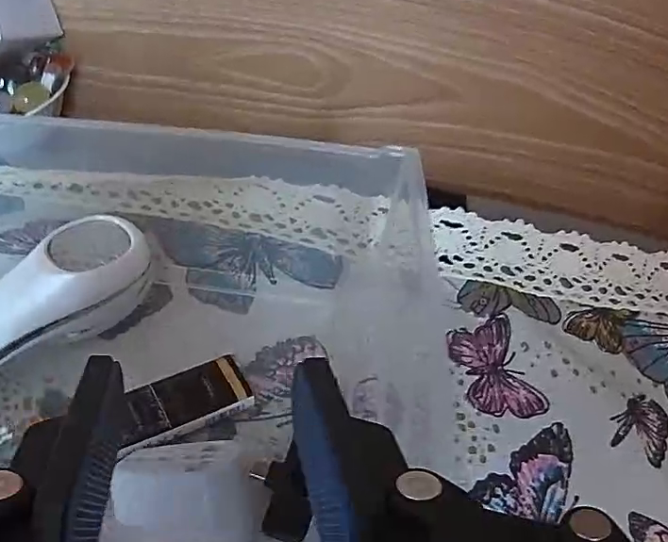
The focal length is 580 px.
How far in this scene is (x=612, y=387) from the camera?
9.62 inches

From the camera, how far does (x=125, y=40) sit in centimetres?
31.3

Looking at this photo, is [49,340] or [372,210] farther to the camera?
[372,210]

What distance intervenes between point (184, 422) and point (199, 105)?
8.46 inches

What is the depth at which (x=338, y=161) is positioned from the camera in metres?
0.227

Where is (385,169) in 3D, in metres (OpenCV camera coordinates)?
(0.021, -0.039, 0.226)

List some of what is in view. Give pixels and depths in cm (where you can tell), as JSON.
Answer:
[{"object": "butterfly cloth", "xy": [644, 385], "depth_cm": 25.2}, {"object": "white block", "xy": [177, 498]}]

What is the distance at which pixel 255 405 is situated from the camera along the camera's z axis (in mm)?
216

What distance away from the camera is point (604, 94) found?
30.3 cm

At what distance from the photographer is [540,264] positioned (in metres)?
0.285

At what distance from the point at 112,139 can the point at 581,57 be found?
0.251 meters

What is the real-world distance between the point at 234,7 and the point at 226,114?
69mm

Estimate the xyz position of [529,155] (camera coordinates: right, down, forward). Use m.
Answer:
(0.121, -0.067, 0.337)

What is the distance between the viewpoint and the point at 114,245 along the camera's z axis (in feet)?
0.709

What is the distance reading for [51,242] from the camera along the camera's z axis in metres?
0.210

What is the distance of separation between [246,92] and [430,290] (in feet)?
0.693

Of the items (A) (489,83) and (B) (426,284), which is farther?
(A) (489,83)

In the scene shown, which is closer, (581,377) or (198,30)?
(581,377)
